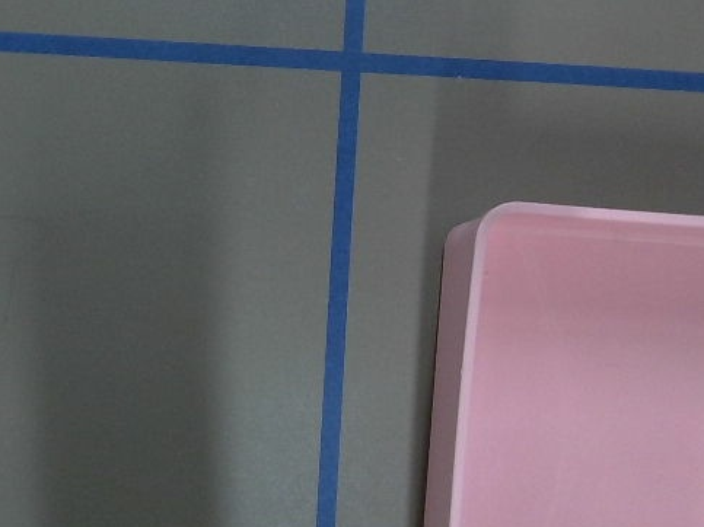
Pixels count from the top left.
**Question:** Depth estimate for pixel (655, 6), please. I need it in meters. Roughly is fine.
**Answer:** Around 0.35 m.

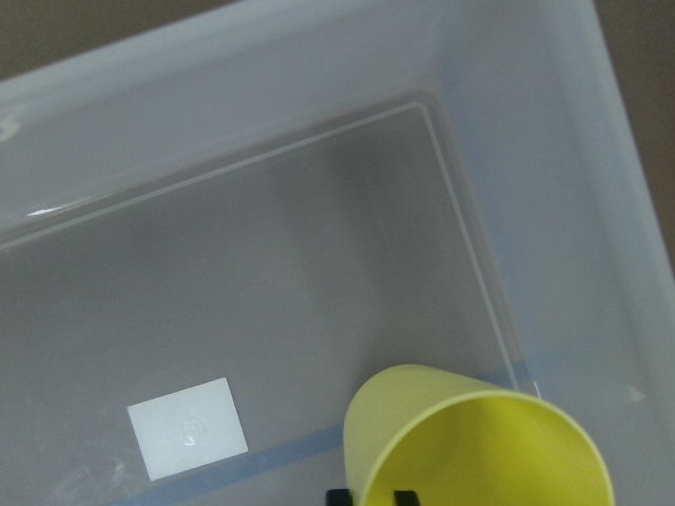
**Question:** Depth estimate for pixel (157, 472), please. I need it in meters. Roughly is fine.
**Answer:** Around 0.22 m.

